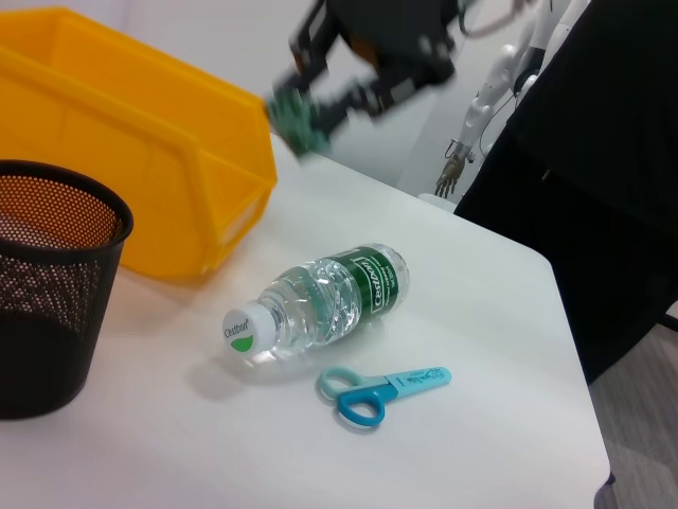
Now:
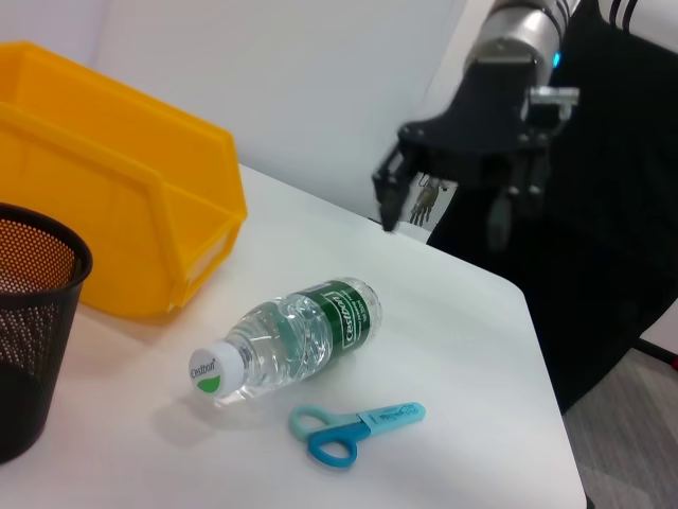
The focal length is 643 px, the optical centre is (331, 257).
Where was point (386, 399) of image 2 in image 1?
[412, 363]
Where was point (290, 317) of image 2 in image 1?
[320, 281]
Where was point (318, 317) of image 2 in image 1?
[347, 281]
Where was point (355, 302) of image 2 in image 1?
[384, 268]
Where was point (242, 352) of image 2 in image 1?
[273, 314]
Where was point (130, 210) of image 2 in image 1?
[166, 173]
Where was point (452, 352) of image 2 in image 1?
[478, 320]
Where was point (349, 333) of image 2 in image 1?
[377, 298]
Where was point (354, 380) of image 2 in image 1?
[381, 344]
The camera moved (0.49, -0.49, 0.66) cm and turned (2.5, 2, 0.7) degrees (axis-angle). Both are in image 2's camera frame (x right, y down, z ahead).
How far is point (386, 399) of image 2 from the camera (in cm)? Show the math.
In image 1: (412, 363)
Lens distortion: small
Without the rotation = (412, 363) rotated by (-2.5, -2, -0.7) degrees = (391, 391)
Parallax in y = 391 - 399 = -8 px, too small to triangulate
Depth ≈ 49.6 cm
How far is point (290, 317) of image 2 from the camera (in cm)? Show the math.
In image 1: (320, 281)
Lens distortion: small
Without the rotation = (320, 281) rotated by (-2.5, -2, -0.7) degrees = (298, 309)
Parallax in x = 298 - 290 = 8 px, too small to triangulate
Depth ≈ 43.9 cm
